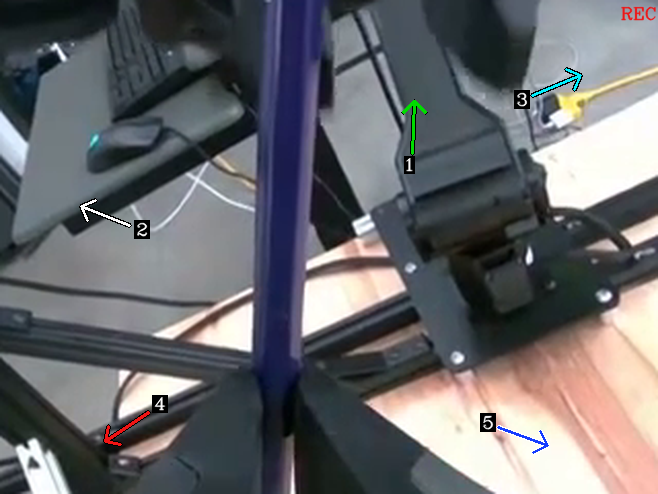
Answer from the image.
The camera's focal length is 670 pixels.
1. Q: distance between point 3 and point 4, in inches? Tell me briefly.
Somewhere around 81.1 in.
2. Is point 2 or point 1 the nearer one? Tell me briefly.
Looks like point 1.
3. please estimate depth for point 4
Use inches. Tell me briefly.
Estimated at 22.4 in.
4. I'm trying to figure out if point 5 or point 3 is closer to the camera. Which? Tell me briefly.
I'd say point 5.
